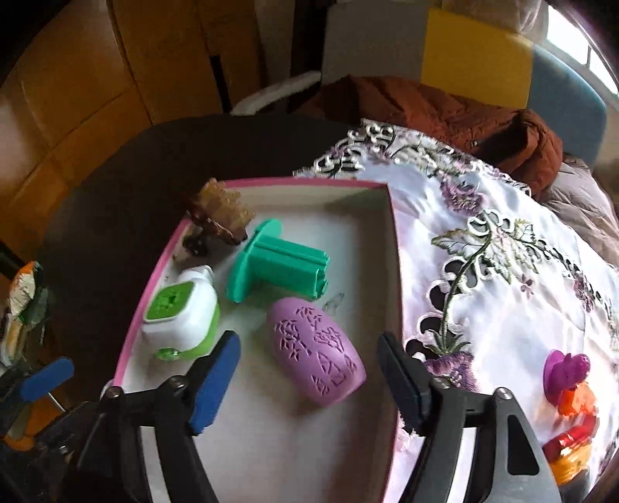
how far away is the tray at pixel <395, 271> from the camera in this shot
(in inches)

5.9 in

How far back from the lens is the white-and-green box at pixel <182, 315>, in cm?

12.1 cm

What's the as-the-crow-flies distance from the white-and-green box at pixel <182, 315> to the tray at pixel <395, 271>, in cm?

13.5 cm

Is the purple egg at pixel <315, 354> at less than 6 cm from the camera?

no

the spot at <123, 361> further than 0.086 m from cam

yes

